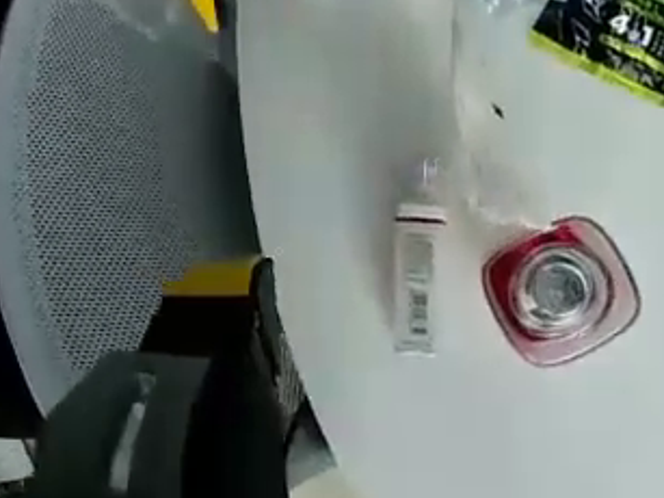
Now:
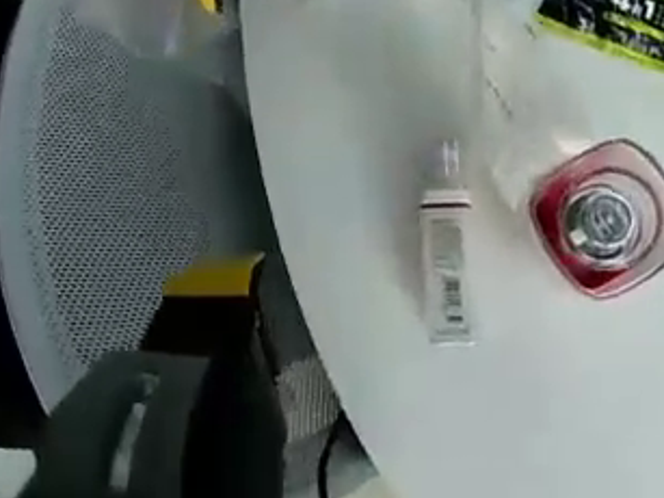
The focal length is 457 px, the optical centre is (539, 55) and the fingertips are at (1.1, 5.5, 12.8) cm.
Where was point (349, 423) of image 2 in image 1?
[314, 417]
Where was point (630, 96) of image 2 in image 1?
[616, 129]
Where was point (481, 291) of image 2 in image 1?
[446, 307]
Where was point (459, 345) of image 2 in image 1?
[421, 355]
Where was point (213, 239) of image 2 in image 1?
[197, 230]
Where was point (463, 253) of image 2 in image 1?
[432, 268]
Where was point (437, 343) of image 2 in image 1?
[401, 351]
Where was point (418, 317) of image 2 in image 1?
[386, 326]
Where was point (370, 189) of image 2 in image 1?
[352, 196]
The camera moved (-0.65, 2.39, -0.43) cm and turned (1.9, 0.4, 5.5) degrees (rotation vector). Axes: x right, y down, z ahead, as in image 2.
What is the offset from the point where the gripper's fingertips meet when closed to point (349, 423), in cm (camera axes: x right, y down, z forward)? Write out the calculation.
In image 1: (314, 417)
Lens distortion: too large to triangulate
Depth ~ 19.6 cm
Right of the camera ~ -11.8 cm
Down from the camera ~ 22.9 cm
Offset = (right, down, depth) - fingertips = (-11.8, 22.9, 19.6) - (1.1, 5.5, 12.8) = (-12.9, 17.4, 6.8) cm
Between the fingers? no
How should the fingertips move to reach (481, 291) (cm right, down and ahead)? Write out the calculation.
In image 1: (446, 307)
Lens distortion: too large to triangulate
Depth ~ 24.3 cm
Right of the camera ~ -3.4 cm
Down from the camera ~ 13.9 cm
Offset = (right, down, depth) - fingertips = (-3.4, 13.9, 24.3) - (1.1, 5.5, 12.8) = (-4.5, 8.4, 11.5) cm
Between the fingers? no
